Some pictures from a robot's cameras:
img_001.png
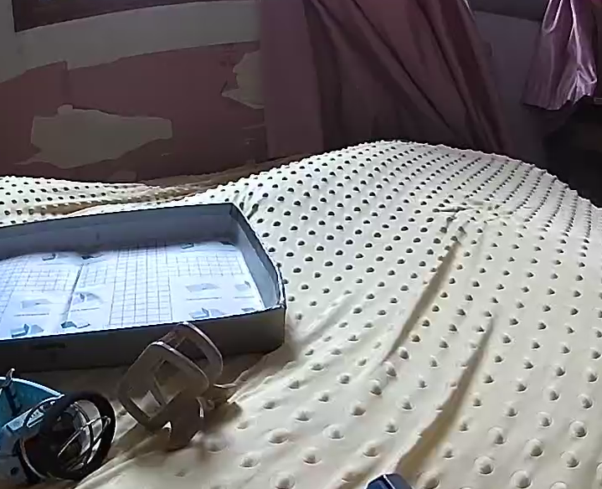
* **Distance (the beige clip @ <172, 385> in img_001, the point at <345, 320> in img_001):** 155 millimetres.
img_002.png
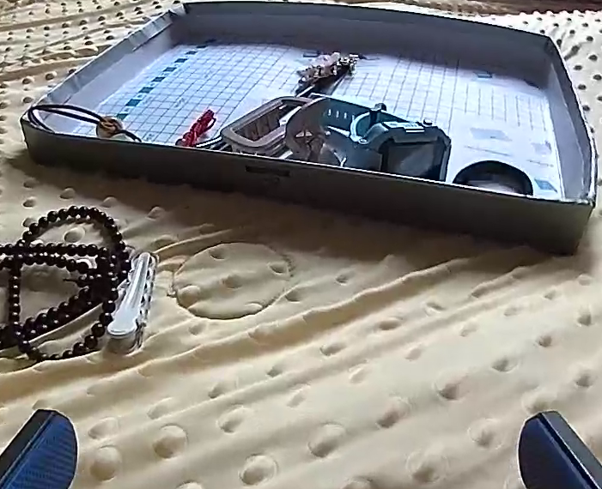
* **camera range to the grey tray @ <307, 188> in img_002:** 263 millimetres.
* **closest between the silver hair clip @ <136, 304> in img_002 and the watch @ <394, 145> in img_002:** The silver hair clip.
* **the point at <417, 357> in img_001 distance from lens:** 321 millimetres.
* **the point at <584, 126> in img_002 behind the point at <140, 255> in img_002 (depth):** 38 millimetres.
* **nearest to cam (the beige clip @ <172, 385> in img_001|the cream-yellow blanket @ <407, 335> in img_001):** The beige clip.
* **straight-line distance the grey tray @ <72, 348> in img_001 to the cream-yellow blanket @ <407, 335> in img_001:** 226 millimetres.
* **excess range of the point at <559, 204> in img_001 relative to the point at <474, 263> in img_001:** 169 millimetres.
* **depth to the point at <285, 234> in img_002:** 255 millimetres.
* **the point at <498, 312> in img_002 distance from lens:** 200 millimetres.
